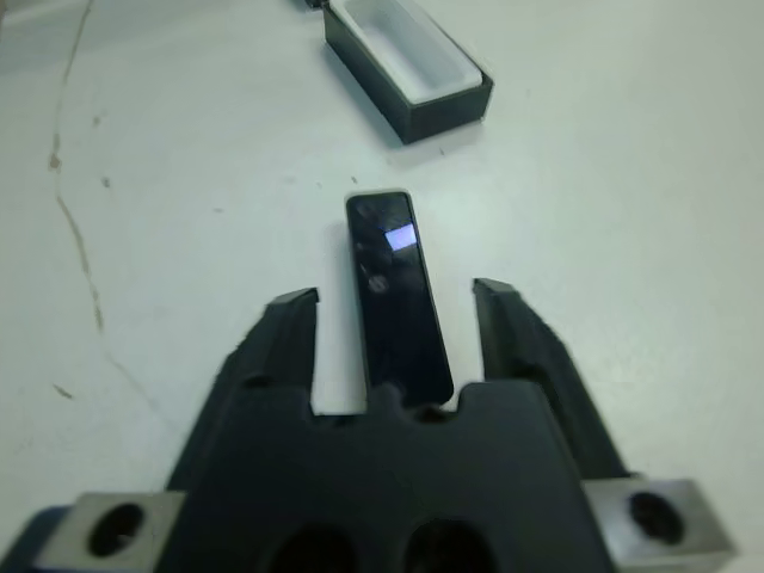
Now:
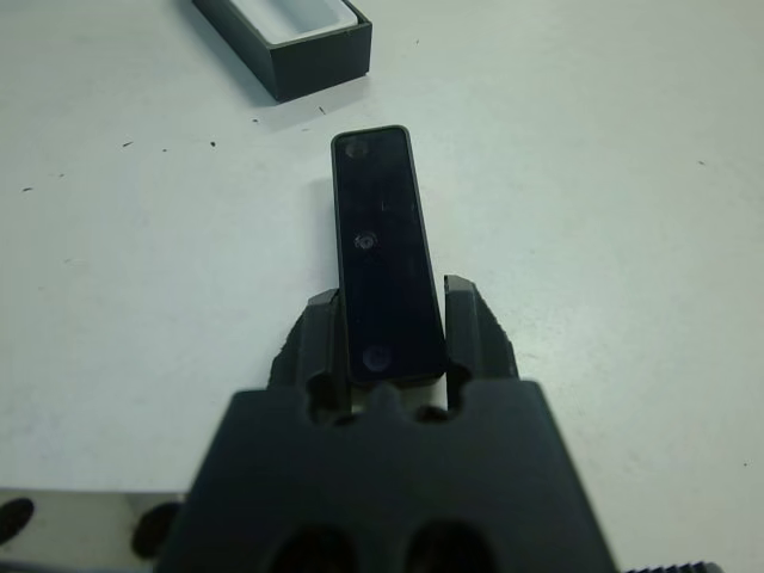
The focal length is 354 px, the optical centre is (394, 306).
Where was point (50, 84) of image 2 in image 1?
[229, 121]
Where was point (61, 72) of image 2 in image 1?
[237, 112]
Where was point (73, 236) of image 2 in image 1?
[251, 248]
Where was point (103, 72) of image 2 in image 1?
[270, 114]
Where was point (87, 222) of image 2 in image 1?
[261, 238]
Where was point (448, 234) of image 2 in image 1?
[548, 269]
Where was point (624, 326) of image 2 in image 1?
[712, 369]
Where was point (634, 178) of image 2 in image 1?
[734, 228]
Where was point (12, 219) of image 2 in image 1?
[206, 230]
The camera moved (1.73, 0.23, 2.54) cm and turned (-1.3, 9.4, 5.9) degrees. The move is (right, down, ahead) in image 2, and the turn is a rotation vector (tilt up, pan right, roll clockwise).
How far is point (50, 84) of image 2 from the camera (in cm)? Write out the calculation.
In image 1: (229, 121)
Lens distortion: too large to triangulate
Estimated depth: about 13.9 cm
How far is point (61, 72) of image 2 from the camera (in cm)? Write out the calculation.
In image 1: (237, 112)
Lens distortion: too large to triangulate
Estimated depth: about 14.2 cm
